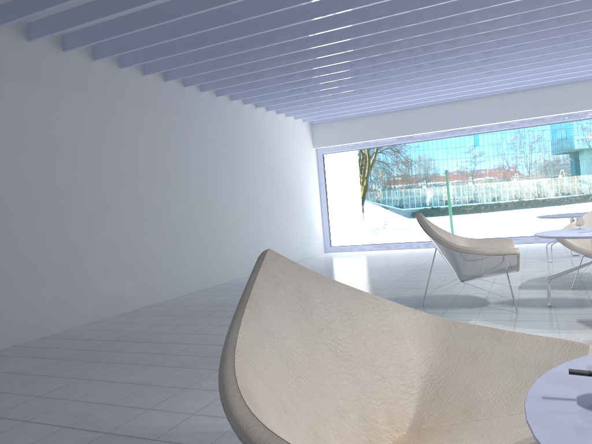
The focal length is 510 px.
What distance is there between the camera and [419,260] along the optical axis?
7330 millimetres

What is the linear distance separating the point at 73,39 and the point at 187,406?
11.8 ft

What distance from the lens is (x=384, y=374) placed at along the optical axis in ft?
4.62

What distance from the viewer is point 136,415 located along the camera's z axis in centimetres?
231

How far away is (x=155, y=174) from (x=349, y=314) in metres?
4.55

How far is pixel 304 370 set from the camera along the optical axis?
126 centimetres

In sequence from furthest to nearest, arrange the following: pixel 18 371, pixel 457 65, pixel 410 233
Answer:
1. pixel 410 233
2. pixel 457 65
3. pixel 18 371

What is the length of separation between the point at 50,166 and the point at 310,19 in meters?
2.55

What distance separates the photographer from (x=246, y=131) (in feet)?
24.5

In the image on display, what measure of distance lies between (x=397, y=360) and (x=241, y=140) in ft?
20.3

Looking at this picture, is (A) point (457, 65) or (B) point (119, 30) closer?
(B) point (119, 30)

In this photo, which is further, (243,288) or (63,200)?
(243,288)

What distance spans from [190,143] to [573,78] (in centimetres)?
585

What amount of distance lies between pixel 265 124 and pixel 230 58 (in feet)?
8.40

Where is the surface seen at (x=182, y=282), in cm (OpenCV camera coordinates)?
(-131, 70, 590)

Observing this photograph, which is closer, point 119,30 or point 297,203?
point 119,30

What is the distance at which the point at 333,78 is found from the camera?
647 centimetres

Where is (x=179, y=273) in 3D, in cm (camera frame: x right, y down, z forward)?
(-133, 59, 587)

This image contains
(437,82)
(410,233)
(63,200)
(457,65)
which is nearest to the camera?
(63,200)

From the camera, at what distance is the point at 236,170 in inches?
281

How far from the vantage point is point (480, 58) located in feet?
19.9

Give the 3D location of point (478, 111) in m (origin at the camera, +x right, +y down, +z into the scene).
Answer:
(3.00, -1.81, 8.42)

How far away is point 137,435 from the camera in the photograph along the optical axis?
2091mm
